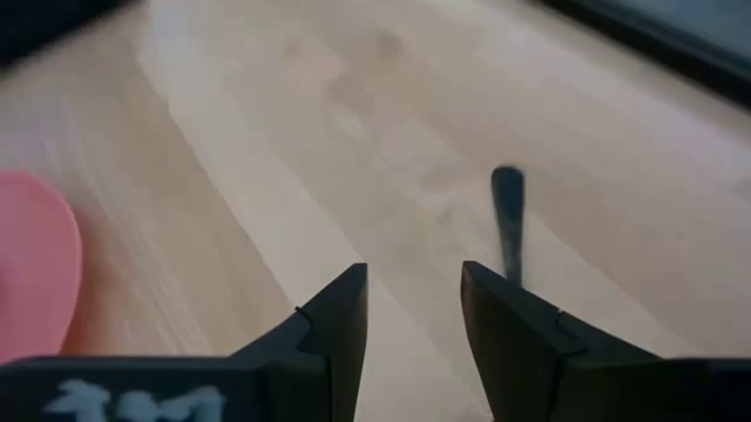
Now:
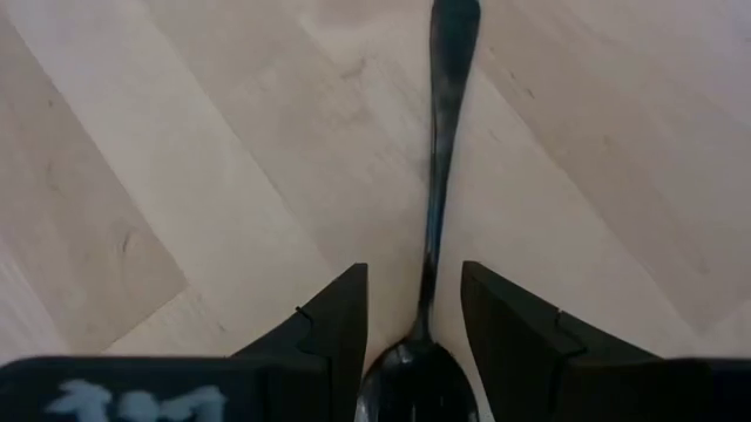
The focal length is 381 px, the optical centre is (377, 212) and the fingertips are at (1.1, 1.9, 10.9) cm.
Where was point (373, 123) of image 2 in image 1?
[461, 251]
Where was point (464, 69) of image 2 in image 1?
[518, 211]
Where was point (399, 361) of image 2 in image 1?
out of view
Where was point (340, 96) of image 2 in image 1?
[436, 234]
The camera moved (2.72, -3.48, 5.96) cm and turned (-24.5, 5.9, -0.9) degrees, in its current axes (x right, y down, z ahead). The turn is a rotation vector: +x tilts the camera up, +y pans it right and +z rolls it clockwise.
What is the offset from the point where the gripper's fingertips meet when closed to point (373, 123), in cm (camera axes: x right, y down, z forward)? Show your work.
Same point in image 1: (461, 251)
Lens distortion: small
With the camera's turn undone = (461, 251) rotated by (24.5, -5.9, 0.9) degrees = (424, 85)
Parallax in x = 424 − 373 = 51 px
Pixels from centre = 424 − 377 = 47 px
Depth = (focal length × move right − pixels from centre × move ahead) / parallax = (381 × 2.72 − 47 × 5.96) / 51 = (1036.32 − 280.12) / 51 = 756.2 / 51 = 14.8 cm
Right of the camera = (x − centre x) × depth / focal length = (373 − 377) × 14.8 / 381 = -0.2 cm
Down from the camera = (y − centre y) × depth / focal length = (123 − 212) × 14.8 / 381 = -3.5 cm
From the fingertips = (right, down, depth) − fingertips = (-0.2, -3.5, 14.8) − (1.1, 1.9, 10.9) = (-1.3, -5.4, 3.9) cm
Would closing now pinch that exact spot? no
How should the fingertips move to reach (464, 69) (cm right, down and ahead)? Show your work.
Same point in image 1: (518, 211)
Lens distortion: small, but there's too little parallax to triangulate reliably
Depth by eye ≈ 15.4 cm
Right of the camera = (x − centre x) × depth / focal length = (464 − 377) × 15.4 / 381 = 3.5 cm
Down from the camera = (y − centre y) × depth / focal length = (69 − 212) × 15.4 / 381 = -5.8 cm
From the fingertips = (right, down, depth) − fingertips = (3.5, -5.8, 15.4) − (1.1, 1.9, 10.9) = (2.4, -7.7, 4.5) cm
Would closing now pinch that exact spot? no
